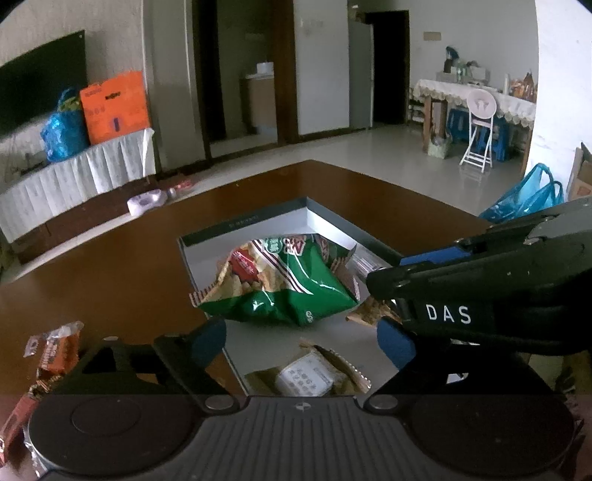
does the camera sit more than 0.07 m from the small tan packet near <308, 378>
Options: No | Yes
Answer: Yes
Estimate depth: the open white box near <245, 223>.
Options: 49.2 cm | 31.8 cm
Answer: 31.8 cm
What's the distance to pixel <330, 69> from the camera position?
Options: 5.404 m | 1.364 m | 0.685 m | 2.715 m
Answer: 2.715 m
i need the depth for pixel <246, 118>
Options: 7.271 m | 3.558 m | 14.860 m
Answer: 3.558 m
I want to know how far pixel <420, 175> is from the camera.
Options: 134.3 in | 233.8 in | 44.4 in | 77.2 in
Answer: 77.2 in
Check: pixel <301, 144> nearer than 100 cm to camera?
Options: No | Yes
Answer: No
